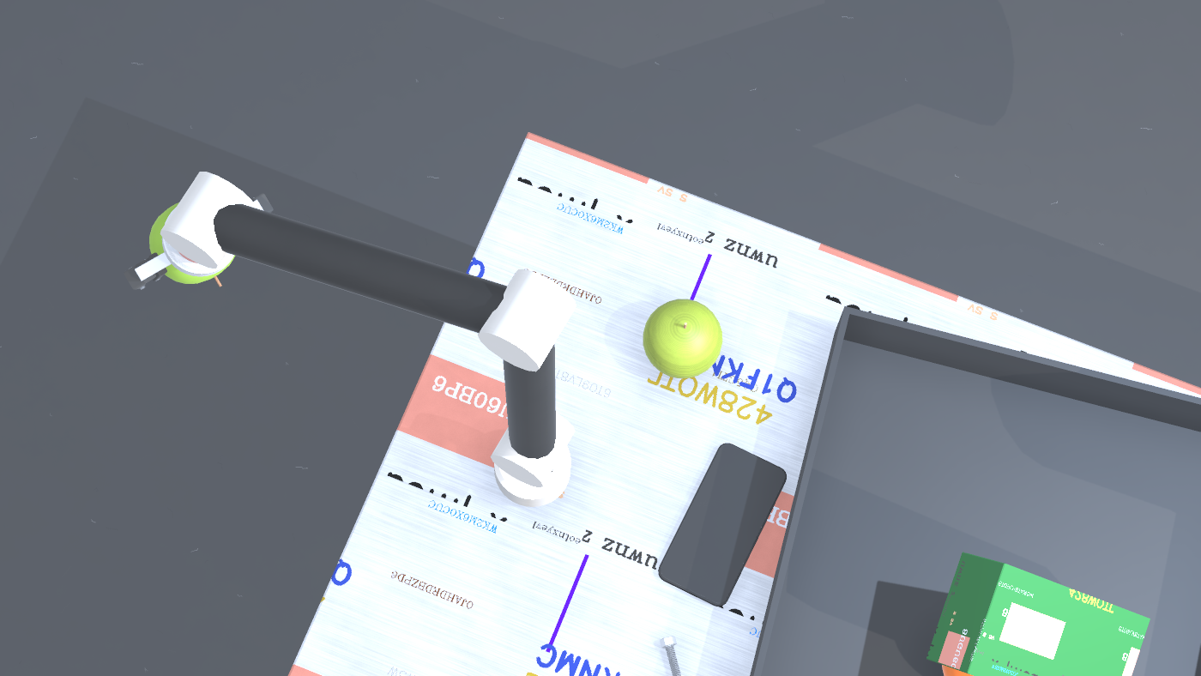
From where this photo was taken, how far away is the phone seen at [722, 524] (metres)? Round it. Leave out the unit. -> 2.2
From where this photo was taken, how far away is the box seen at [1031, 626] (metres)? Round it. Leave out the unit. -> 2.1
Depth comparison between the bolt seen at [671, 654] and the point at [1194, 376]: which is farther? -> point at [1194, 376]
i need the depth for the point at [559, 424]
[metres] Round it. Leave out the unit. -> 2.2
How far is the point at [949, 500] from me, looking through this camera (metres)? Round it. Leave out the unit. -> 2.3
